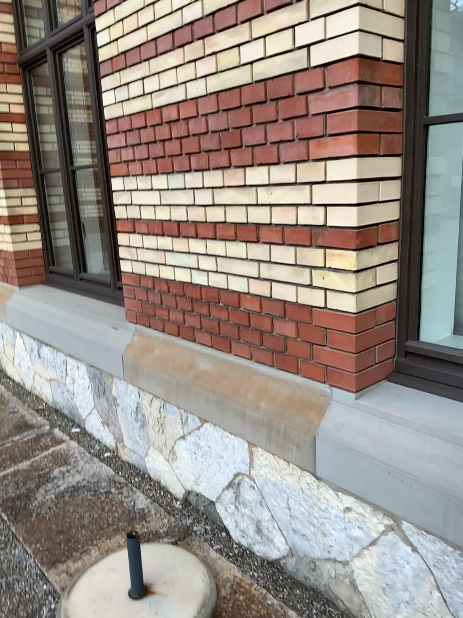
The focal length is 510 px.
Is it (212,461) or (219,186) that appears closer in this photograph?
(219,186)

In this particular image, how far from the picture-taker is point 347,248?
1683 mm

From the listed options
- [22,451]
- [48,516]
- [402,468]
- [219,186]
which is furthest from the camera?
[22,451]

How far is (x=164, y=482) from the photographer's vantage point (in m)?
2.71

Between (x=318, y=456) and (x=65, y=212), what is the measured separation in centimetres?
318

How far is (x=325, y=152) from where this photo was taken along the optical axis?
5.46 ft

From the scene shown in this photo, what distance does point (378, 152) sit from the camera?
5.44ft

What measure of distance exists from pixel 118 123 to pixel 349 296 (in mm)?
1556

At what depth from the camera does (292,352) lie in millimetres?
1952

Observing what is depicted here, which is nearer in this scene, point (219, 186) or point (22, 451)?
point (219, 186)

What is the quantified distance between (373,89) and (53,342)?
279cm

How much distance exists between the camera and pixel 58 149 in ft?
13.5

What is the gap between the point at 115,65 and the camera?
2.49 meters

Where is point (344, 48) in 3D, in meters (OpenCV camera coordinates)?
(0.35, -0.78, 1.57)

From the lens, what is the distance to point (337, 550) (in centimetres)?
183

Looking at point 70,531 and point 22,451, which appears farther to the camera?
point 22,451

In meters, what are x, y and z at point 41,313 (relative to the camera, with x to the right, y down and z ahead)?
(-1.36, 0.08, 3.67)

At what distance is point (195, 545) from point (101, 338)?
137 cm

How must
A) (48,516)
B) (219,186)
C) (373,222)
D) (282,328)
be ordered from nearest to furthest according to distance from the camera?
(373,222), (282,328), (219,186), (48,516)

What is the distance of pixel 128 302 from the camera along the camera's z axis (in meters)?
2.89

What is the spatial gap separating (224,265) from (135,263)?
0.76 m

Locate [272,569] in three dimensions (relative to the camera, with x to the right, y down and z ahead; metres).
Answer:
(0.17, 1.10, 2.10)

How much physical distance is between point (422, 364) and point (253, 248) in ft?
2.47
